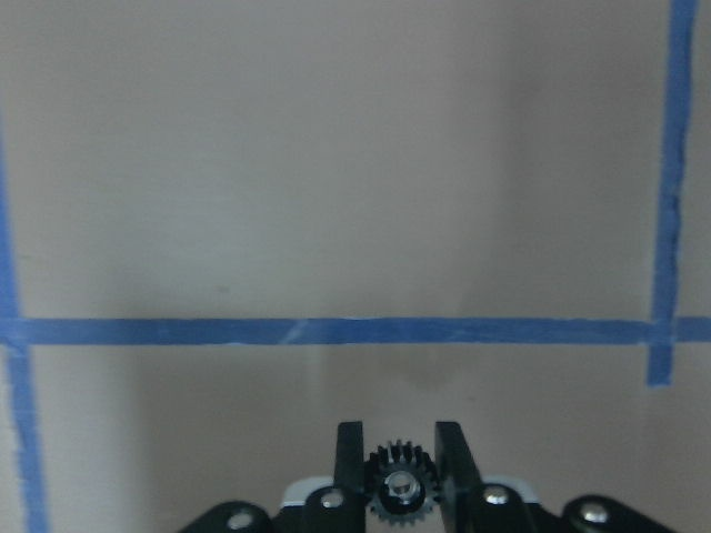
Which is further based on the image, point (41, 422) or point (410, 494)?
point (41, 422)

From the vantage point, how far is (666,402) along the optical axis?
0.200m

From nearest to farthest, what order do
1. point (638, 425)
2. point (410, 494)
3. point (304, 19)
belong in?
point (410, 494), point (304, 19), point (638, 425)

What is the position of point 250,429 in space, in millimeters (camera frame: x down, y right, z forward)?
(62, -41, 197)

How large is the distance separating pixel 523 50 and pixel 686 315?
0.116 metres

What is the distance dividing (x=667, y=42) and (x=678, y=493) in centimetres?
17.3

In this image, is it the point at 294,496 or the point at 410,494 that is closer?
the point at 410,494

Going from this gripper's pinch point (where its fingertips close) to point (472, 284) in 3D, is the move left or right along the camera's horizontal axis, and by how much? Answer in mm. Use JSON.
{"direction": "right", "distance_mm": 30}

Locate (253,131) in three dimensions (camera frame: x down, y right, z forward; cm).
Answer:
(-4.9, -3.7, 18.2)

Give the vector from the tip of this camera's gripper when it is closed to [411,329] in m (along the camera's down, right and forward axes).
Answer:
(-0.035, 0.008, 0.033)

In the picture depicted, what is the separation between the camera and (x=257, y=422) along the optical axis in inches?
7.75

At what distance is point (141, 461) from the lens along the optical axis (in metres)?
0.198

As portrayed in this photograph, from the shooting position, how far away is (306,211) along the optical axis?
18.7 cm

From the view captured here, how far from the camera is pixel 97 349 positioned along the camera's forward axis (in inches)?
7.54

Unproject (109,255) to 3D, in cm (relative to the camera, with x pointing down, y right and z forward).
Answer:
(-0.5, -9.0, 18.7)

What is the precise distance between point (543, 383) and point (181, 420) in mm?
139

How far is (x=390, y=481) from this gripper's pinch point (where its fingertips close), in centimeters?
1.2

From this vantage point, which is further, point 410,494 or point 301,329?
point 301,329

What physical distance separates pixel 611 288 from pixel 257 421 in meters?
0.143

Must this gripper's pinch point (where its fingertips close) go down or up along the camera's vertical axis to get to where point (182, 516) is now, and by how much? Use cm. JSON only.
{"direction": "down", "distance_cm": 4.0}

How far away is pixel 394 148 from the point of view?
18.4 centimetres

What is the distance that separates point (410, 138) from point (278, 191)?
51 millimetres

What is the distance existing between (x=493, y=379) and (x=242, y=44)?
0.498 feet

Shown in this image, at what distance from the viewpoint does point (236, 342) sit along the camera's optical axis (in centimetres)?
19.2

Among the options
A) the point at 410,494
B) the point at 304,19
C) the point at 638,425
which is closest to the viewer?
the point at 410,494

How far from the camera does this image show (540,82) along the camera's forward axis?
0.182 metres

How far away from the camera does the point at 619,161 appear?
18.7 cm
